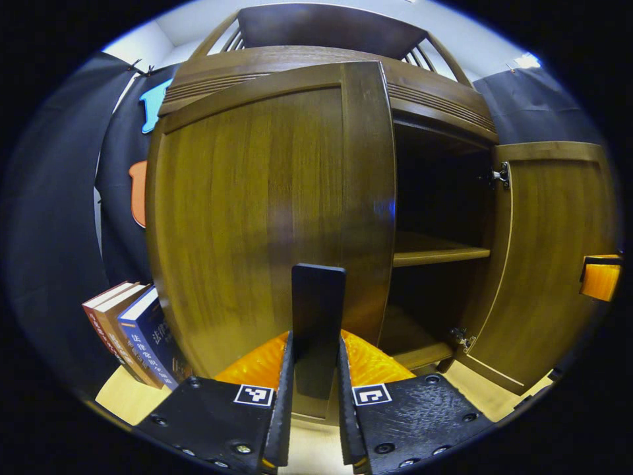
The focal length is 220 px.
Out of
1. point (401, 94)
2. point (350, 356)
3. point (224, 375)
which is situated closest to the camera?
point (224, 375)

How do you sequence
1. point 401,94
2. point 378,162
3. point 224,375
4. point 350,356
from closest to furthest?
point 224,375
point 350,356
point 378,162
point 401,94

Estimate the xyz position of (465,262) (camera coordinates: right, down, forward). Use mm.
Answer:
(297, 57, 344)

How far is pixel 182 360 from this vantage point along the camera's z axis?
0.319 m

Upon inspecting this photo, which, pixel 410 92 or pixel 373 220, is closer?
pixel 373 220

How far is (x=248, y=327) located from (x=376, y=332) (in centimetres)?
11.9

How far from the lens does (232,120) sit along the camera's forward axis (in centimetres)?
14.7

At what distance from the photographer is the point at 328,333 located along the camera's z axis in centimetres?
11.6

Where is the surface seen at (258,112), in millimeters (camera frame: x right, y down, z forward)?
(-48, -117, 141)

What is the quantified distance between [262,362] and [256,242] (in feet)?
0.331

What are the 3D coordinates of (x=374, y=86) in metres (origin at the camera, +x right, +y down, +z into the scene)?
(0.043, -0.128, 0.115)

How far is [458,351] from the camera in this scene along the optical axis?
31.4 cm

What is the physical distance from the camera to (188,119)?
0.156 meters

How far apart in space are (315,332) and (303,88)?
0.659 ft

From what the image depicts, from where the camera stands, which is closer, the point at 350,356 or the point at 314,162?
the point at 350,356

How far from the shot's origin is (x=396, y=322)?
1.612 feet

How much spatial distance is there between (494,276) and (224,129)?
44.5cm

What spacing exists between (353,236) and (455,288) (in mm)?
379

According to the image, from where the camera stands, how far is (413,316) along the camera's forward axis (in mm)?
509

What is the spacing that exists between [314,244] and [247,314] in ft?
0.336

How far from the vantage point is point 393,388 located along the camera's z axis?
0.062 m

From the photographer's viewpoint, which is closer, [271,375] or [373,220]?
[271,375]

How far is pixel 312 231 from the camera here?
0.148 m
